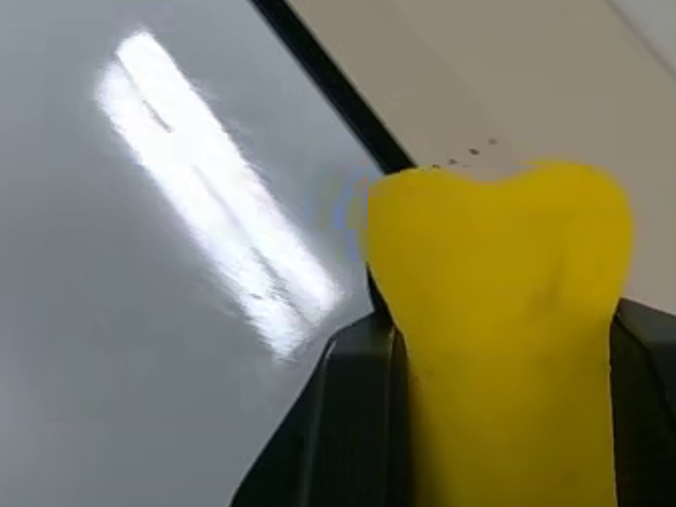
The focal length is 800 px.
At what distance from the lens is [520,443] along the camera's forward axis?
0.285 feet

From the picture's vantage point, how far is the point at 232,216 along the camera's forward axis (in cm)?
12.2

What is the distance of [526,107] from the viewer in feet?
0.427

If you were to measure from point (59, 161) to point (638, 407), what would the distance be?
91 mm

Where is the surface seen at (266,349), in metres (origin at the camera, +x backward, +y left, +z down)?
(-0.118, 0.010, 0.014)

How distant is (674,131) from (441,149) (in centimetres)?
4.2

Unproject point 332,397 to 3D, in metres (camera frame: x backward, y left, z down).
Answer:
(-0.076, 0.000, 0.014)

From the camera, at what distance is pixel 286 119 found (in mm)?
125

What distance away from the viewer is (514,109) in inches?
5.11

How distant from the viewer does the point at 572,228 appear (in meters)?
0.091

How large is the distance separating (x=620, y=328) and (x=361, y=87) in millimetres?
61

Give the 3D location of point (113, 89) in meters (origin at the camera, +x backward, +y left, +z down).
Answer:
(-0.127, 0.034, -0.025)

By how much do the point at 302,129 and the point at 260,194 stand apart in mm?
12

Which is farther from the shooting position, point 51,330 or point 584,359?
point 51,330

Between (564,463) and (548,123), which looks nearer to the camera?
(564,463)

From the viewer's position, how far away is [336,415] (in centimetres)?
7.3

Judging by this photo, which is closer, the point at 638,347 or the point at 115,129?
the point at 638,347

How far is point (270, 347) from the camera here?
11.8 centimetres

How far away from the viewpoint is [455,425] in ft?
0.287

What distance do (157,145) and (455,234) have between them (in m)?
0.055

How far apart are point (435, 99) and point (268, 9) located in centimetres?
3.1
